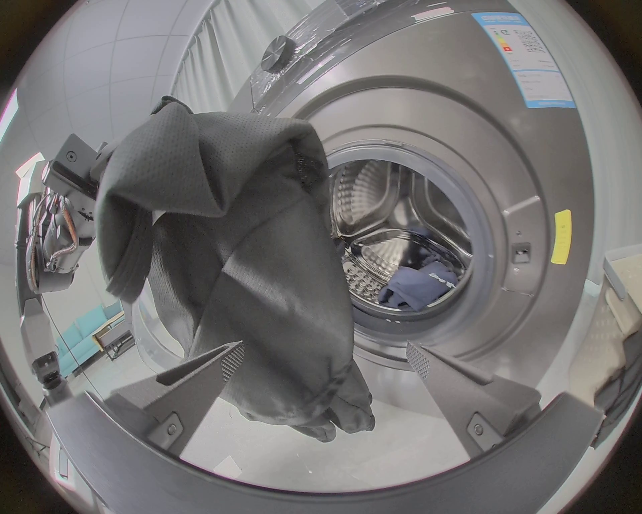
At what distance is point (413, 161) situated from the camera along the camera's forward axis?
15.0 centimetres

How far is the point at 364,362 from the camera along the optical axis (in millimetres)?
359

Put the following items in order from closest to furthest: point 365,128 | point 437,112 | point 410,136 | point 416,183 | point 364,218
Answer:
point 437,112, point 410,136, point 365,128, point 416,183, point 364,218

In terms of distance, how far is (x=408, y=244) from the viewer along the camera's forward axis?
519mm

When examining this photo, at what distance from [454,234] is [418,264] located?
16.5cm

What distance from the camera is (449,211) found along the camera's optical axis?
37.9cm

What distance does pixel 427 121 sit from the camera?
0.413 ft

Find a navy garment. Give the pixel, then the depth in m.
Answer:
[417,285], 0.352 m

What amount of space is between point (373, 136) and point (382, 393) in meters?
0.552

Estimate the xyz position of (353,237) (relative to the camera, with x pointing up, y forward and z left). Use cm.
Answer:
(6.6, 59.6, -11.4)

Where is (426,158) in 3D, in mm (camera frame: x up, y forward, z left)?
(98, 142, -104)

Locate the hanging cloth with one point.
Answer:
[254,268]

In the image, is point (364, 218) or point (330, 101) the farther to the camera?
point (364, 218)

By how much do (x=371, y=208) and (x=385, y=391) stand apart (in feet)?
1.670

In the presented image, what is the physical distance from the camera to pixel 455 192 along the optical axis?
13.9cm

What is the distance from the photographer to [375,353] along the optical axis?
335 mm

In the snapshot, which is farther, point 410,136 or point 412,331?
point 412,331

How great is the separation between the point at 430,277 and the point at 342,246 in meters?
0.317

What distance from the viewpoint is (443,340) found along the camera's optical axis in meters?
0.216
